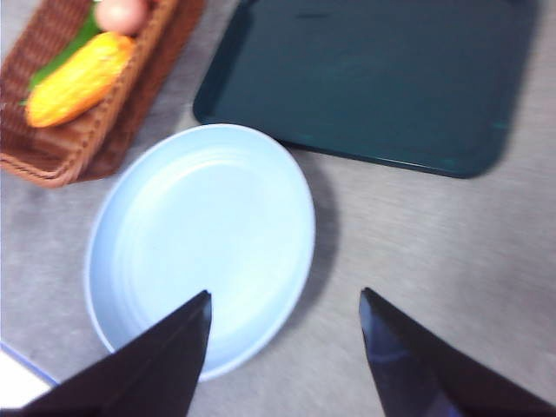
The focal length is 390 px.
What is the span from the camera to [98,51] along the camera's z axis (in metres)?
0.38

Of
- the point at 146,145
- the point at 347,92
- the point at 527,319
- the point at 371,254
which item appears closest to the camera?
the point at 527,319

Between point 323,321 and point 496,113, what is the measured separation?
7.28 inches

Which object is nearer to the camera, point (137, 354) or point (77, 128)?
point (137, 354)

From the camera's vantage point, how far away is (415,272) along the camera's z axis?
257mm

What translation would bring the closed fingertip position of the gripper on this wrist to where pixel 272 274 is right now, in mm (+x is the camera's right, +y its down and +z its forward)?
(-10, 20, 170)

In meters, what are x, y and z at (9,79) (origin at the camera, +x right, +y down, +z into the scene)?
(-0.297, -0.138, 0.422)

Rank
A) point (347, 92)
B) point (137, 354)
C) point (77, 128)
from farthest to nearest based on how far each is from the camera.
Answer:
point (77, 128), point (347, 92), point (137, 354)

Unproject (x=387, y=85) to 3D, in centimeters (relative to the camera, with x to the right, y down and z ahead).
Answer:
(8.1, -9.6, 31.1)

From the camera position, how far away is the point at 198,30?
0.42 metres

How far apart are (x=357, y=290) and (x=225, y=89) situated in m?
0.23

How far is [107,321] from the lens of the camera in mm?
308

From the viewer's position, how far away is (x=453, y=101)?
28.6 cm

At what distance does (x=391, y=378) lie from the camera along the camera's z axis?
0.308ft

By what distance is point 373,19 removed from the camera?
339 mm

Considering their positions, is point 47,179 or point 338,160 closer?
point 338,160

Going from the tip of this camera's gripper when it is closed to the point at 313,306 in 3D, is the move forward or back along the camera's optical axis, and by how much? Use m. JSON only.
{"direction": "forward", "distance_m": 0.151}

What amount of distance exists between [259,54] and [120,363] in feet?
1.14

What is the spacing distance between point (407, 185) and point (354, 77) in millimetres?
107

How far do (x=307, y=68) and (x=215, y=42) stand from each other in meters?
0.12

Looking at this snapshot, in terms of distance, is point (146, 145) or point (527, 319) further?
point (146, 145)

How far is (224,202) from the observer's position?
1.091 ft

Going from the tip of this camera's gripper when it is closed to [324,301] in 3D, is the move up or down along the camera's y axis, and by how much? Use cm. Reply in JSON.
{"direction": "down", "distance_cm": 3.6}

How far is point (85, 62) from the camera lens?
15.08 inches

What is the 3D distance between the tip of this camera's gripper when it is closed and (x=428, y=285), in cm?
15.9

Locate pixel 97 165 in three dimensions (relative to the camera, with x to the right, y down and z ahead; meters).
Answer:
(-0.169, -0.038, 0.356)

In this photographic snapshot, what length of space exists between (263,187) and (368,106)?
106 mm
